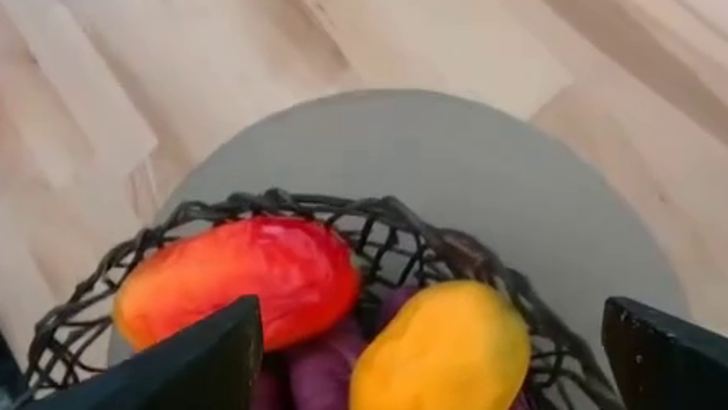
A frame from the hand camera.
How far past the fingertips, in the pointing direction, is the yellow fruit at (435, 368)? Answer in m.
Something like 0.060 m.
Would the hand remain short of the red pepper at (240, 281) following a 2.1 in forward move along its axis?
Yes
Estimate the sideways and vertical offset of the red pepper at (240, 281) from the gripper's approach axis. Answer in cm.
It's 7.0 cm left and 3.8 cm down.
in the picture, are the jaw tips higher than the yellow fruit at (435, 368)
Yes.
